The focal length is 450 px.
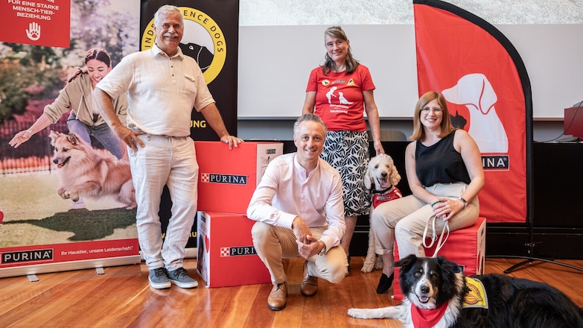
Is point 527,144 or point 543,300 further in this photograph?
point 527,144

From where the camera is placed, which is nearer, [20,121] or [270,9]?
[20,121]

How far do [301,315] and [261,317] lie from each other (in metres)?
0.21

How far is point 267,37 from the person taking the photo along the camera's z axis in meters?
4.38

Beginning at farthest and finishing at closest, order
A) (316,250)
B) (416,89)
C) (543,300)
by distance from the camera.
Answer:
(416,89) → (316,250) → (543,300)

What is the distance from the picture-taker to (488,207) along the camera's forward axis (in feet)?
11.2

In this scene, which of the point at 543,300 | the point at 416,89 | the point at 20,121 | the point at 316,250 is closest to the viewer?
the point at 543,300

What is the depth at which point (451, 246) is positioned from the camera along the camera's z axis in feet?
7.99

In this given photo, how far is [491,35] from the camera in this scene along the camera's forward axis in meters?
3.35

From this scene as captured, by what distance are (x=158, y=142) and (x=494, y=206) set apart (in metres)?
2.46

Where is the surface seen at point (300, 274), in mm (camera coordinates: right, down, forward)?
(61, 754, 3091)

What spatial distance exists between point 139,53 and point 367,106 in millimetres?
1538

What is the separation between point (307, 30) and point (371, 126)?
5.20 ft

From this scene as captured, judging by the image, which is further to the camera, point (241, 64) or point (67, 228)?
point (241, 64)

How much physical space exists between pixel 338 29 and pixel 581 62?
104 inches

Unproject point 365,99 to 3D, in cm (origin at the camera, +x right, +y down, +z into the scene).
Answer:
(51, -45, 315)

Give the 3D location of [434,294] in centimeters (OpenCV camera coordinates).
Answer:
(60, 55, 192)

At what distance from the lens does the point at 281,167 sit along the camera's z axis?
8.21ft

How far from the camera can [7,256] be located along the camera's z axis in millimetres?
2909

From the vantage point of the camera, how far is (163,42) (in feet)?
8.85

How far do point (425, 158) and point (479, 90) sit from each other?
110 centimetres

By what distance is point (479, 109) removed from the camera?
3.40 m

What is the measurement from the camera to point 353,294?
8.80ft
